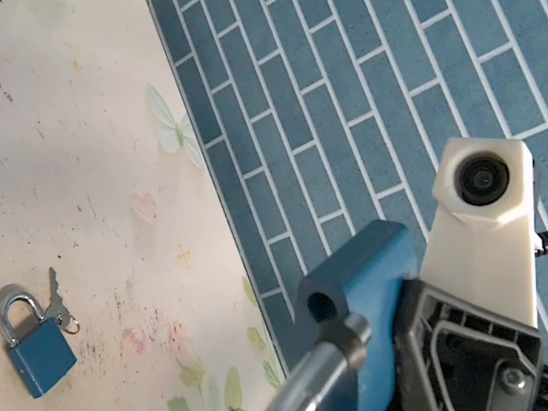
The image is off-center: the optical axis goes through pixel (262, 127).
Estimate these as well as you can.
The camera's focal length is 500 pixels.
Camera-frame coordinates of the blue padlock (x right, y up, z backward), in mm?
(-136, -111, -331)
